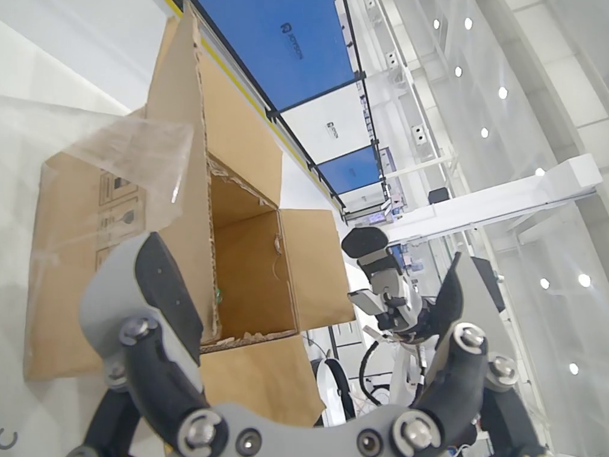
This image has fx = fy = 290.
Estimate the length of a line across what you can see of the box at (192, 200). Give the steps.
True size ≈ 45.8 cm
Edge pixels: (41, 185), (332, 215)
Size in pixels = √((332 - 41)² + (215 - 185)²) = 293 px
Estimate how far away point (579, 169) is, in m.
3.922
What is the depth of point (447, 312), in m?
0.099
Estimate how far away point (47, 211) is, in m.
0.295
